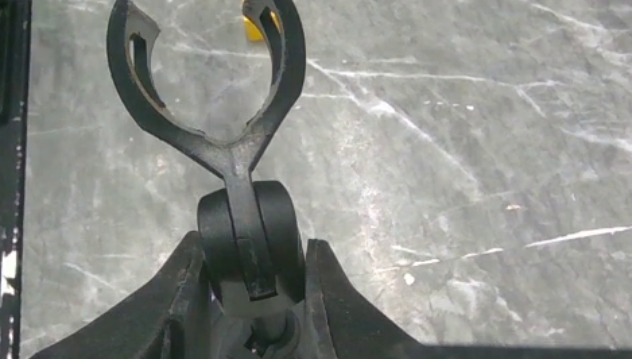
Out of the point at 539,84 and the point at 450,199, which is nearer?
the point at 450,199

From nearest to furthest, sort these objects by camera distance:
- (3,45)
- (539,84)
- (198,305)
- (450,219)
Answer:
(198,305), (450,219), (539,84), (3,45)

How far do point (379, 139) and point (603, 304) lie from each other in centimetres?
17.1

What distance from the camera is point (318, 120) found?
41.5 centimetres

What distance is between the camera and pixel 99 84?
439 millimetres

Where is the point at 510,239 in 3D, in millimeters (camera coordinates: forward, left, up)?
(375, -121, -38)

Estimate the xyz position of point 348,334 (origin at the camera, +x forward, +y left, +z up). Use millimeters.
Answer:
(85, -5, -22)

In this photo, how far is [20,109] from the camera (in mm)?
435

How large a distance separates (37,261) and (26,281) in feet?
0.049

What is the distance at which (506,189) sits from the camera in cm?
38.7

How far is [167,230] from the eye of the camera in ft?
1.286

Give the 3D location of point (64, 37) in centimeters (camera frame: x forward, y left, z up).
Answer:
(45.9, 20.3, 11.5)

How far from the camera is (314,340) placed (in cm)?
8.6

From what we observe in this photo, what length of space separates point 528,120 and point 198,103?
23.2 cm

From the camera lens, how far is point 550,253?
1.215 ft

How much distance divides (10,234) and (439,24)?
1.129 feet

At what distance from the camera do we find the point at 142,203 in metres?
0.401

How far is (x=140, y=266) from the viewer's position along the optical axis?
1.258 ft

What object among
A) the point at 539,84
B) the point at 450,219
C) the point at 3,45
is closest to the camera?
the point at 450,219

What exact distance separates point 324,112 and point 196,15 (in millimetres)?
135

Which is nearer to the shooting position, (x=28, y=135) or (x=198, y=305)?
(x=198, y=305)

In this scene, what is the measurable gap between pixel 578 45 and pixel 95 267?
14.58 inches
